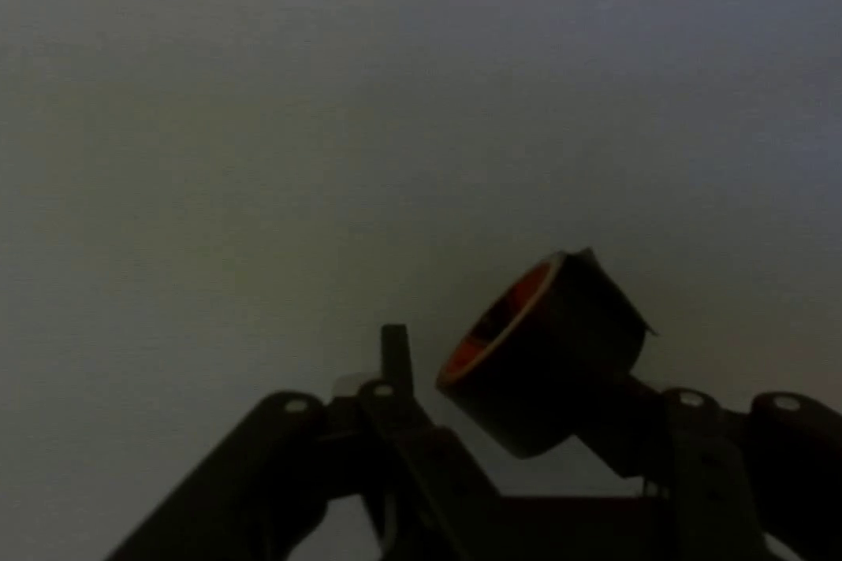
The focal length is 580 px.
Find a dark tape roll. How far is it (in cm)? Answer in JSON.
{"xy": [550, 347], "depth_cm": 13.4}
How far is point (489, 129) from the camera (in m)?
0.17
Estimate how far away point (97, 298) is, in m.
0.21
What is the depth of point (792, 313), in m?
0.16
